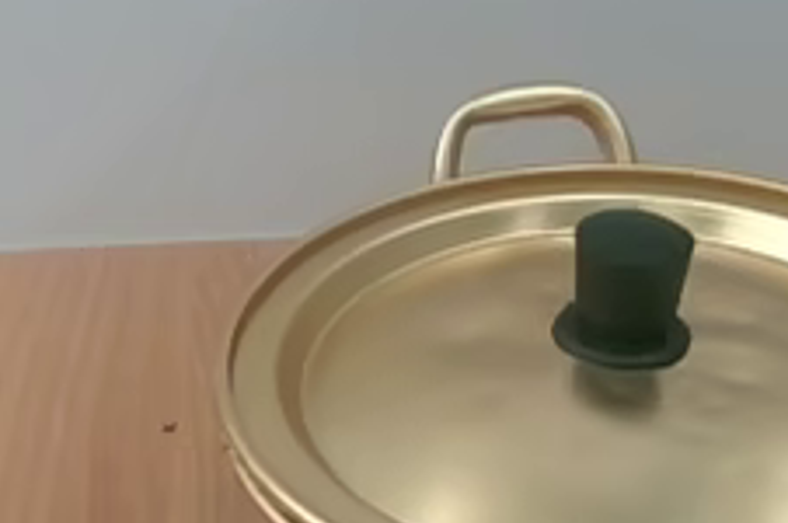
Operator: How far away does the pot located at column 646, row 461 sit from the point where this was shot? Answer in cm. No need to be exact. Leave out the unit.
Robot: 25
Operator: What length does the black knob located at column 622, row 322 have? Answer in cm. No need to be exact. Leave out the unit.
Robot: 3
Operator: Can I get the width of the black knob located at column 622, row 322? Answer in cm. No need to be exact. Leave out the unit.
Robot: 2
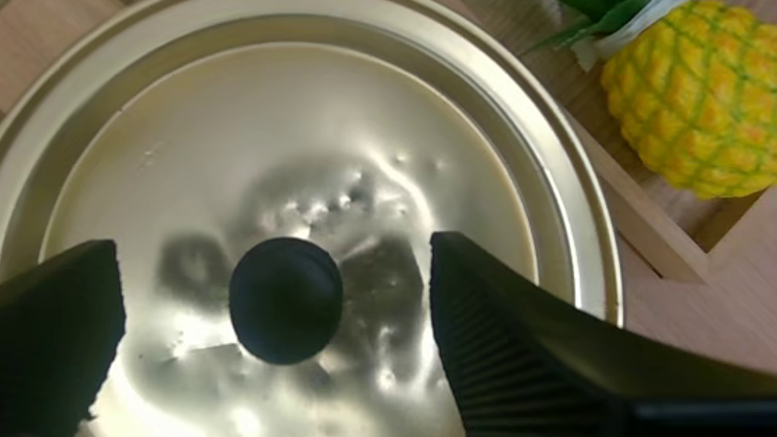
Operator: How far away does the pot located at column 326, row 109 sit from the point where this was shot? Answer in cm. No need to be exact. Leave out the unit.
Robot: 15
